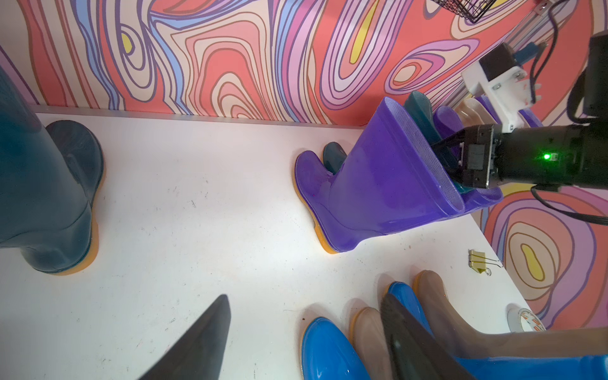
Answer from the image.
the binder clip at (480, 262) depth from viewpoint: 0.584 metres.
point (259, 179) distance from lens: 0.490 metres.
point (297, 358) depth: 0.346 metres.
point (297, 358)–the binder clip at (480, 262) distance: 0.552 metres.
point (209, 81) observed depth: 0.485 metres.
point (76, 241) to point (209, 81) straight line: 0.368 metres.
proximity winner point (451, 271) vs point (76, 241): Point (76, 241).
